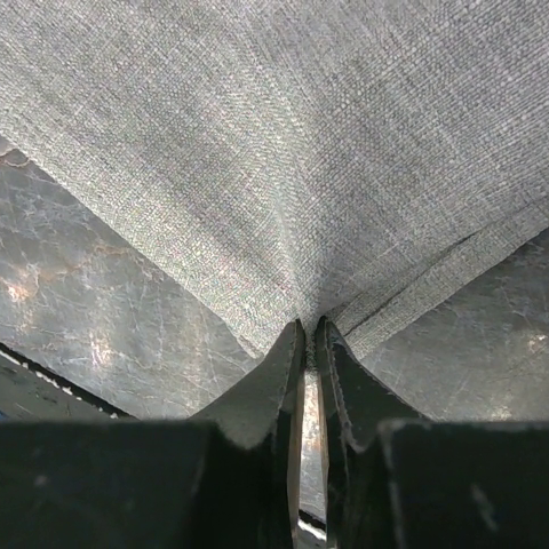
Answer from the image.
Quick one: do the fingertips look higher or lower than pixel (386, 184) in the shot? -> lower
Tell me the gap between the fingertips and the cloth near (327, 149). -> 2.1 in
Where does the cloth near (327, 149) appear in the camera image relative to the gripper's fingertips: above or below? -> above
